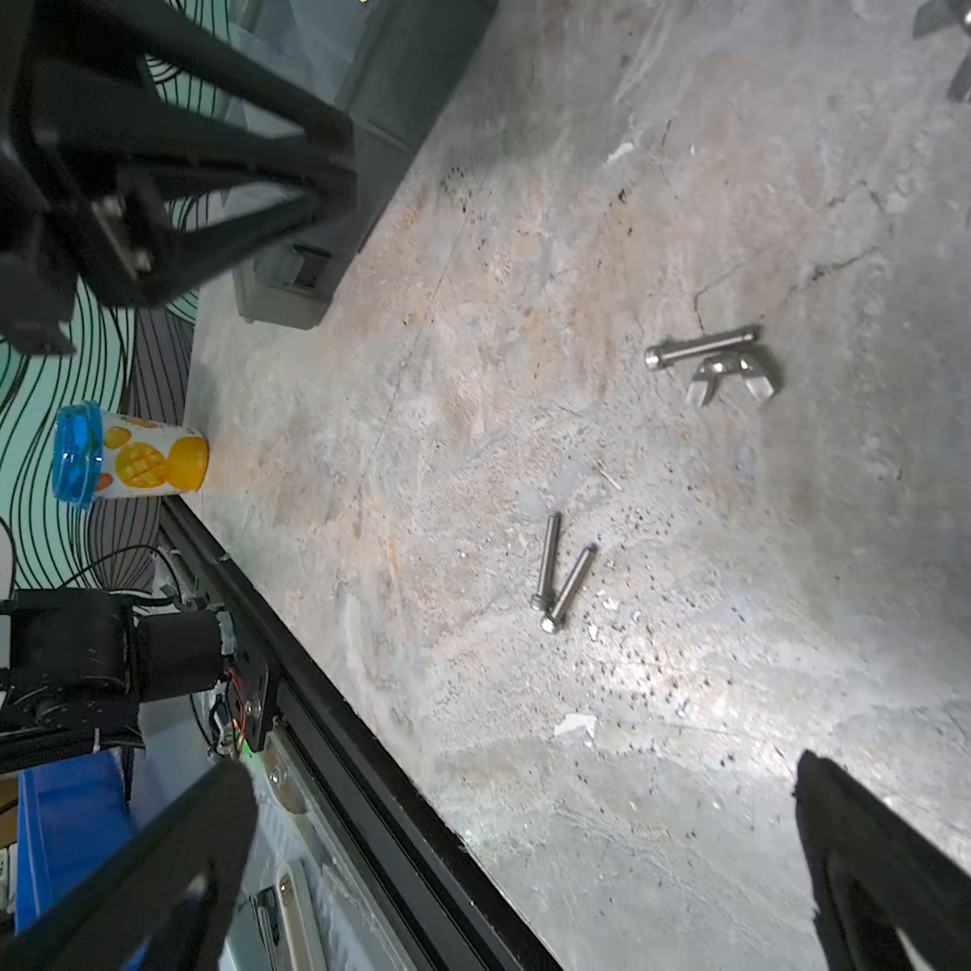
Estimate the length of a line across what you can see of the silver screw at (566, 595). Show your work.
Physical span ≈ 3.7 cm
Opposite edges: (546, 632), (595, 545)
Span in pixels = √((595 - 546)² + (632 - 545)²) = 100 px
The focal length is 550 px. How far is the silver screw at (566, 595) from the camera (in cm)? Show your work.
Depth = focal length · physical span / span in pixels = 550 · 3.7 / 100 = 20.4 cm
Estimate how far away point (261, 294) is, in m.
0.35
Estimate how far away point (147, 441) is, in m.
0.53
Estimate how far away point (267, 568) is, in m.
0.44
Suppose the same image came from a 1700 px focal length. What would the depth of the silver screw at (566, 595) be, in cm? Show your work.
Depth = focal length · physical span / span in pixels = 1700 · 3.7 / 100 = 62.9 cm
